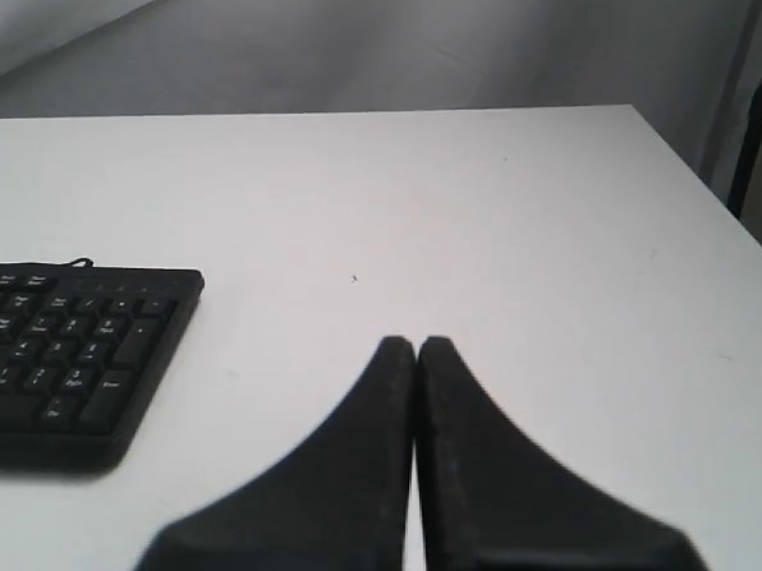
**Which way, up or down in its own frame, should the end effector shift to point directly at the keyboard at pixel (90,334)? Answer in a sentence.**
For pointing at the keyboard at pixel (90,334), the required vertical shift in the gripper frame is down.

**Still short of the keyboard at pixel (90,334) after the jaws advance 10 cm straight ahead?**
Yes

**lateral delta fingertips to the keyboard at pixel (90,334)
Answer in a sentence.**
Compared with the fingertips, the keyboard at pixel (90,334) sits off to the side by 18 cm left.

